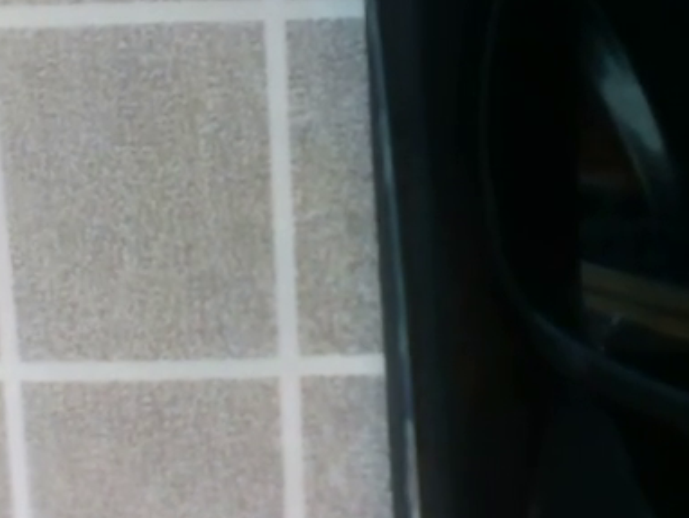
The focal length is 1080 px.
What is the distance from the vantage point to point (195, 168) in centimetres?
14.8

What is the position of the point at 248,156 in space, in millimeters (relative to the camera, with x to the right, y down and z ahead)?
(-13, -14, 147)

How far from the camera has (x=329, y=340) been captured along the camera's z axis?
0.151 metres

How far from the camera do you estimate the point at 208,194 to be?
148 mm

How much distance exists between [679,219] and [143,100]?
7.2 centimetres

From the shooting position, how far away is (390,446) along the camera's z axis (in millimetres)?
153

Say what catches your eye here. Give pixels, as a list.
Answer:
- case wall [422,259]

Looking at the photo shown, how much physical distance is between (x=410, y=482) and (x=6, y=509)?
0.192 ft

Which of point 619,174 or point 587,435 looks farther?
point 619,174

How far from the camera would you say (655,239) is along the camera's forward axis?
0.136 meters

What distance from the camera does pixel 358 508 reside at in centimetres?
15.5

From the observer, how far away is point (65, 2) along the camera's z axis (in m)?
0.145

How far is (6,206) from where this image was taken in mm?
150

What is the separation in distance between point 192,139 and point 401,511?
2.37 inches

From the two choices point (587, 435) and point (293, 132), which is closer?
point (587, 435)

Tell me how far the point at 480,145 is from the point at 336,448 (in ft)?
0.159

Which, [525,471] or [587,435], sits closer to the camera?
[587,435]

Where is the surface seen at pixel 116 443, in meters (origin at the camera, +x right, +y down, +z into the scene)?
(-0.033, 0.026, 0.155)
